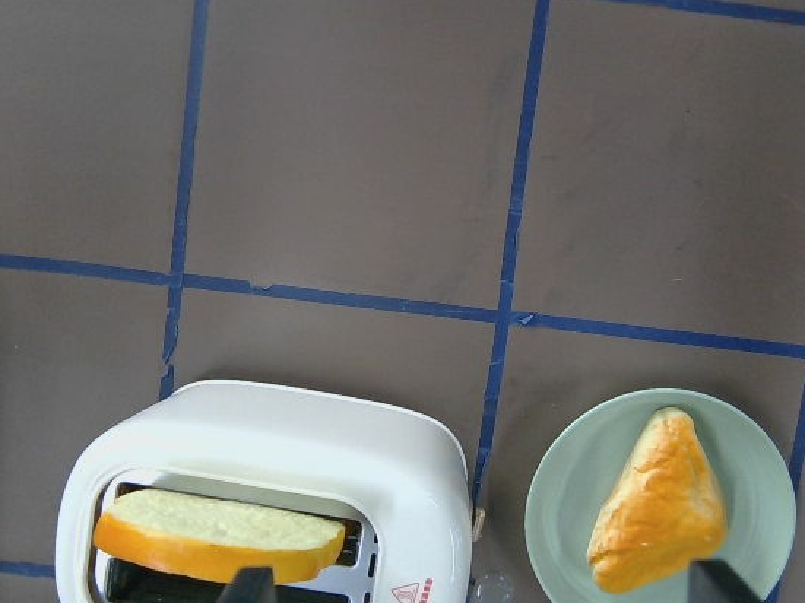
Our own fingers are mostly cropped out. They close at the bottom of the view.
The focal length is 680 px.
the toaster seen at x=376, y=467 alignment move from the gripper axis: left 40 mm, down 33 mm
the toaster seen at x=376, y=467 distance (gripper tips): 209 mm
